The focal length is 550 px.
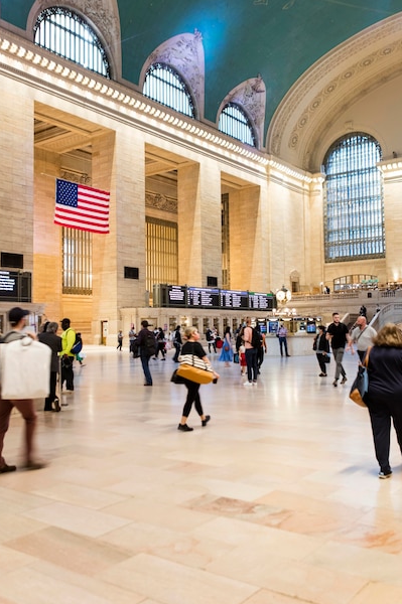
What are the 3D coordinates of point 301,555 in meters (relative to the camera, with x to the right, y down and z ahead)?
(0.51, 1.28, 2.79)

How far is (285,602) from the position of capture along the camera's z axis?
231 centimetres

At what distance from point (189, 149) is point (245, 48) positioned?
6.81m

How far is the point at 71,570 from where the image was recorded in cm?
265

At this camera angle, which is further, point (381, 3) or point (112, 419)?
point (381, 3)

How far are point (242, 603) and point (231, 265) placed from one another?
37.2 meters

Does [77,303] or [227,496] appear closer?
[227,496]

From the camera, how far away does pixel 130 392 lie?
9.95m

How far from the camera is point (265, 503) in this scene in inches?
143

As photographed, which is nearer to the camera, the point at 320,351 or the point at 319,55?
the point at 320,351

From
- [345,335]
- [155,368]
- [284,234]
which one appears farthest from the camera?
[284,234]

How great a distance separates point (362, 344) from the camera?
8.67 meters

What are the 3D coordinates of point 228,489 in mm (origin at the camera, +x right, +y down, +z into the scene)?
(195, 1347, 3947)

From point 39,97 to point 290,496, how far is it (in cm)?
2317

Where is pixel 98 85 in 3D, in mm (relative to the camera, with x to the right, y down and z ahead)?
(-4725, -9979, 25483)

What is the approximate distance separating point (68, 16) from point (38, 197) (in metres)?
9.54

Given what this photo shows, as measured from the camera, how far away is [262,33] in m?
31.8

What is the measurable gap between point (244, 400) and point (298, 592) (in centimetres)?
647

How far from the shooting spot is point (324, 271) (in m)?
43.4

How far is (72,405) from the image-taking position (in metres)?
8.50

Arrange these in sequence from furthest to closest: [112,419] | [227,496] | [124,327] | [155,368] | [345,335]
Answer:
[124,327] > [155,368] > [345,335] > [112,419] > [227,496]

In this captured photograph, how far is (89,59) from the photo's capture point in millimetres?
25917

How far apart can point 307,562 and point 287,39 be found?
35.4m
